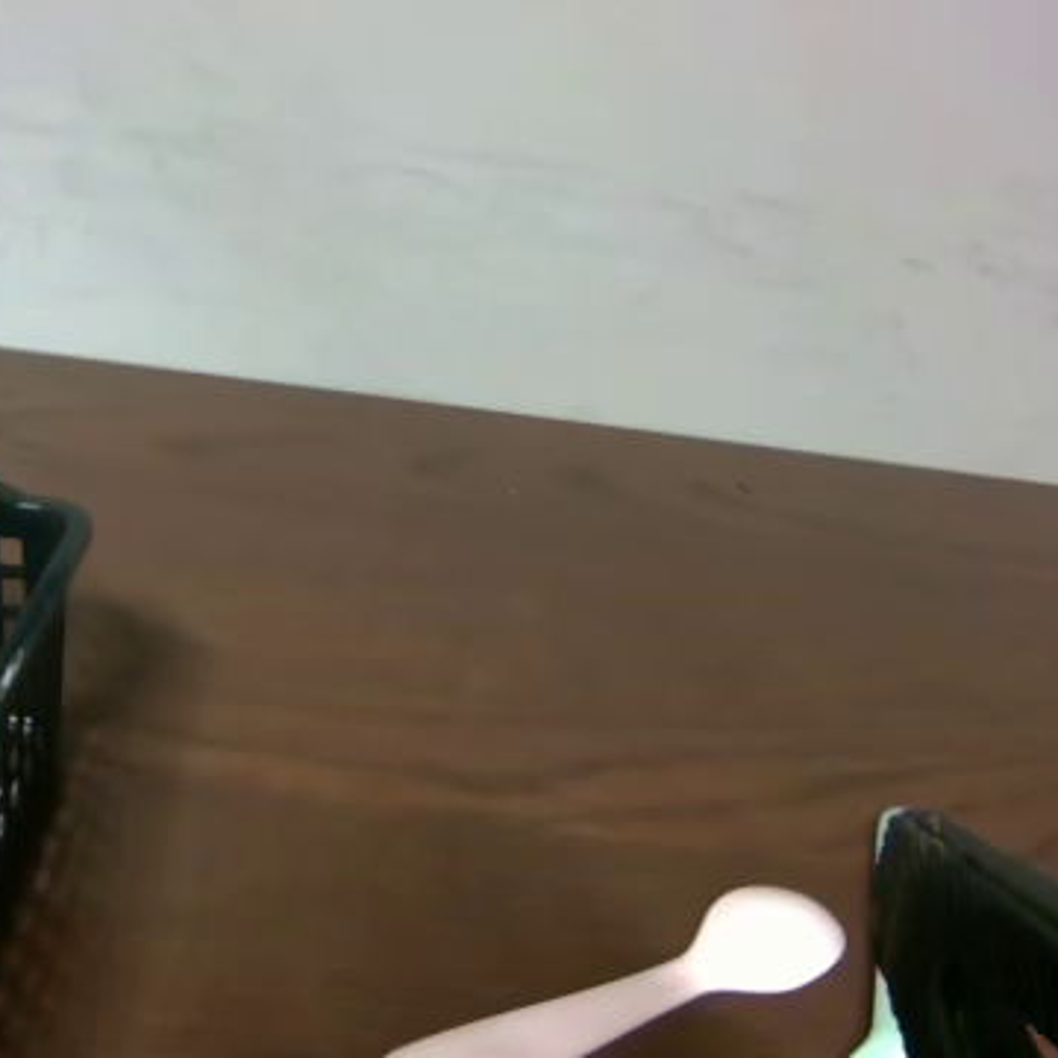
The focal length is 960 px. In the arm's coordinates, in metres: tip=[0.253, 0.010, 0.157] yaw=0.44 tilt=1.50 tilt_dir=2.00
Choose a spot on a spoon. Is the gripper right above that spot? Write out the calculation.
Spoon: at (697, 965)
Where the gripper would land: below the picture
Error right in the picture ≈ 0.095 m
Error up in the picture ≈ 0.120 m
Picture right, in the arm's axes = (cos(yaw), sin(yaw)) = (cos(0.44), sin(0.44)) = (0.905, 0.426)
Picture up, in the arm's axes = (-sin(yaw), cos(yaw)) = (-0.426, 0.905)
Move = error right · picture right + error up · picture up = 0.095 · (0.905, 0.426) + 0.120 · (-0.426, 0.905) = (0.035, 0.149) m
New position = tip + move = (0.253, 0.010) + (0.035, 0.149) = (0.288, 0.159) m
Distance to move = √(0.035² + 0.149²) = 0.153 m
Lined up (within 0.02 m)? 0.153 ≥ 0.02, so no
